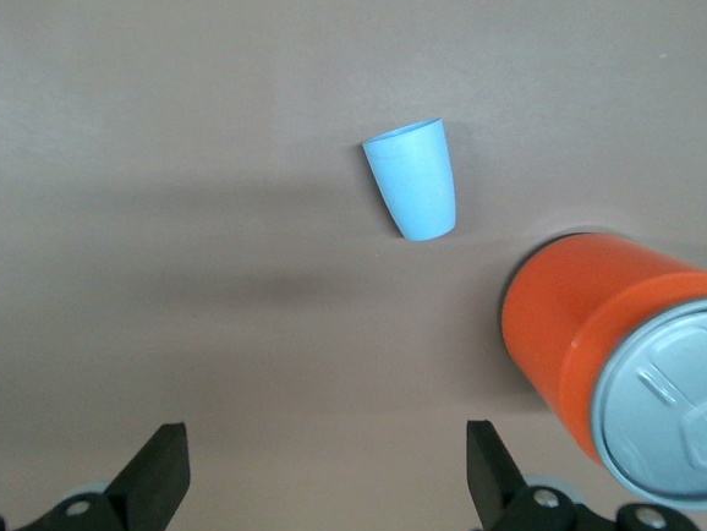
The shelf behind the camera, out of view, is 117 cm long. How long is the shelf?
117 cm
Distance to the spot at pixel [187, 498] exceeds distance to the spot at pixel [374, 143] by how much? In cm, please. Round it.
18 cm
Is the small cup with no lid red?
No, the small cup with no lid is light blue.
Compared with the spot at pixel [481, 269], is the spot at pixel [108, 492] farther from the camera? Yes or no?
No
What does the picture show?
A small light blue cup and an orange container with a pale blue lid lie on a plain greyish surface, with two black gripper fingers at the bottom edge.
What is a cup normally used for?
Holding drinks
Is the cup located at [412, 182] or the can located at [576, 327] the nearer one?
The can
